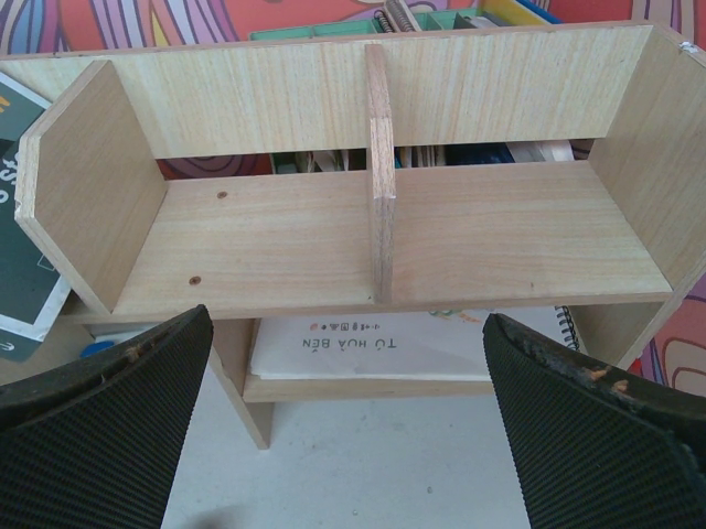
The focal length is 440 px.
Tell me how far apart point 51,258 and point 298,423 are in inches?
12.63

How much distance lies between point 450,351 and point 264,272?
0.179 meters

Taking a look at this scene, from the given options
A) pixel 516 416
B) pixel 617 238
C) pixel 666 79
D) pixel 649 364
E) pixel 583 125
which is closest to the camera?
pixel 516 416

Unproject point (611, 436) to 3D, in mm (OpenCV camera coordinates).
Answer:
(47, 30, 78)

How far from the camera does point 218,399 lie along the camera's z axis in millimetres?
512

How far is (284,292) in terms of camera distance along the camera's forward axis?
0.293 meters

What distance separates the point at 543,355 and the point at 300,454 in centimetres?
41.2

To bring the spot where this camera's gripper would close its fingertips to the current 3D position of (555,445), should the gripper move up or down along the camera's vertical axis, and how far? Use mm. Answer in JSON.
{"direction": "down", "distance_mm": 23}

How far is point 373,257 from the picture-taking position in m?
0.259

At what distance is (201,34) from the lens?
0.565m

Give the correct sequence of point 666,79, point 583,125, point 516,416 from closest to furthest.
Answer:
point 516,416
point 666,79
point 583,125

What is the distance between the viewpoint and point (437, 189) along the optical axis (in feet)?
1.174

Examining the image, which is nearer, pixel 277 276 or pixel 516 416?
pixel 516 416

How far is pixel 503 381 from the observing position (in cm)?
13.2

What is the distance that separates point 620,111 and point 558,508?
32.3 cm

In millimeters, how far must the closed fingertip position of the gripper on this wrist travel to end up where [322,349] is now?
250

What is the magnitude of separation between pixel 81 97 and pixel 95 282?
0.373 feet

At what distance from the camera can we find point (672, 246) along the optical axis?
10.88 inches

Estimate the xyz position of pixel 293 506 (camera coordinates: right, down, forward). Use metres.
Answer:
(-0.057, 0.236, 0.431)

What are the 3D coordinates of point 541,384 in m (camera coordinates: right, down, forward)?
(0.046, 0.028, 0.106)

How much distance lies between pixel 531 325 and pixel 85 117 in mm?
377

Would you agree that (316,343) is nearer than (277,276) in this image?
No

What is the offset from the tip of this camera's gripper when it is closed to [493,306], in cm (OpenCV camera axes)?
(9.5, 0.7, 13.7)

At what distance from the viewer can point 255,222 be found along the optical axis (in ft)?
1.126

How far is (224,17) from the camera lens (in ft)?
1.824

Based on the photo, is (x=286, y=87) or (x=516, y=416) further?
(x=286, y=87)

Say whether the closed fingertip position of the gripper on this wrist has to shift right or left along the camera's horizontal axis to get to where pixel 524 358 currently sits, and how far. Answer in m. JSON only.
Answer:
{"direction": "right", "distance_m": 0.048}
